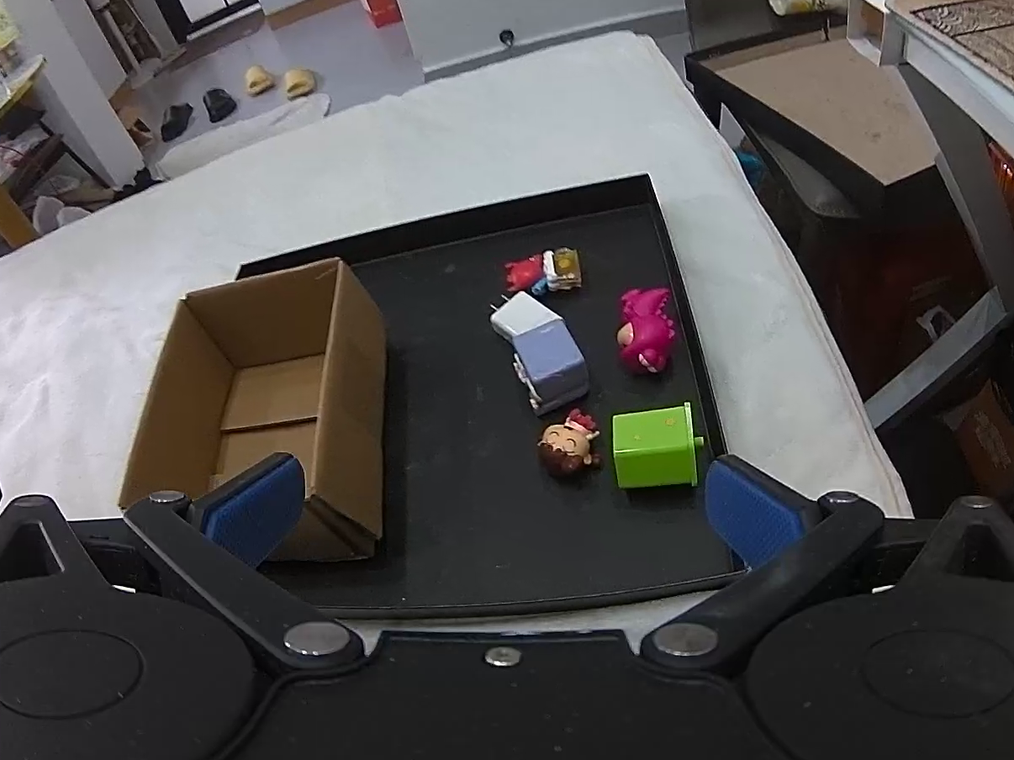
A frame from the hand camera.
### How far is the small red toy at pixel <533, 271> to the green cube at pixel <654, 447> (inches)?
7.8

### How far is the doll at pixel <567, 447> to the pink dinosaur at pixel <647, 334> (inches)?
3.9

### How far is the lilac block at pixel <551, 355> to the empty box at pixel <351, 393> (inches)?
5.3

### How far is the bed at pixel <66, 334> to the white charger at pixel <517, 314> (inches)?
24.8

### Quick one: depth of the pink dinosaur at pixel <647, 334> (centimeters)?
42.5

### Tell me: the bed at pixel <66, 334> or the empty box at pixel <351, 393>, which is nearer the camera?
empty box

